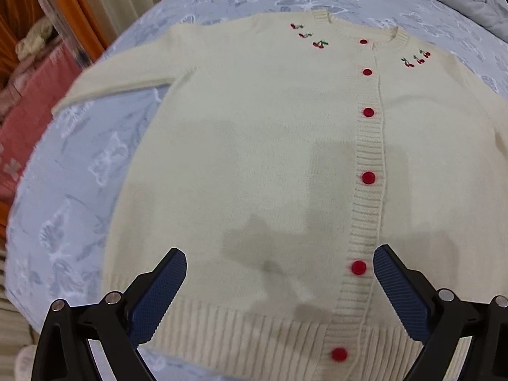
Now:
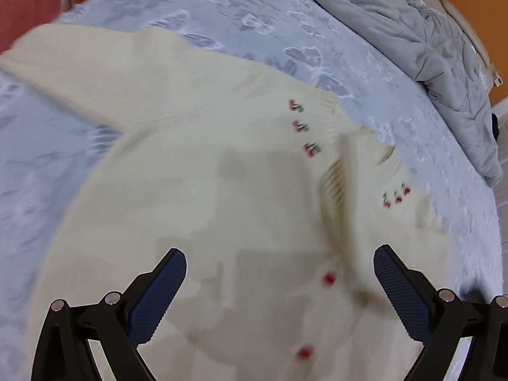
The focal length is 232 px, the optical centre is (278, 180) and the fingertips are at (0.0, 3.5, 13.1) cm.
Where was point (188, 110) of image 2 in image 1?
[216, 54]
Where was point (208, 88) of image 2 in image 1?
[226, 40]
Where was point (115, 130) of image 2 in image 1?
[168, 83]
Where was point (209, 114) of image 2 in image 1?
[232, 50]
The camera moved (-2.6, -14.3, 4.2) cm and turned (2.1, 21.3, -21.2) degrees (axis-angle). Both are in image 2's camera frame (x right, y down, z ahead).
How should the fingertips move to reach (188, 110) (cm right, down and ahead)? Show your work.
Match in image 1: (216, 54)
Lens distortion: too large to triangulate
Depth ≈ 23.1 cm
Right of the camera ≈ -9.8 cm
Down from the camera ≈ -7.6 cm
Offset = (right, down, depth) − fingertips = (-9.8, -7.6, 23.1) − (0.0, 3.5, 13.1) = (-9.8, -11.1, 10.0) cm
Is that point where the fingertips would close? no
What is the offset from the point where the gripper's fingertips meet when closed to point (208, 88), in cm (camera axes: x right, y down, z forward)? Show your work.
Match in image 1: (226, 40)
Lens distortion: too large to triangulate
Depth ≈ 25.4 cm
Right of the camera ≈ -8.4 cm
Down from the camera ≈ -11.1 cm
Offset = (right, down, depth) − fingertips = (-8.4, -11.1, 25.4) − (0.0, 3.5, 13.1) = (-8.4, -14.6, 12.3) cm
Is that point where the fingertips would close? no
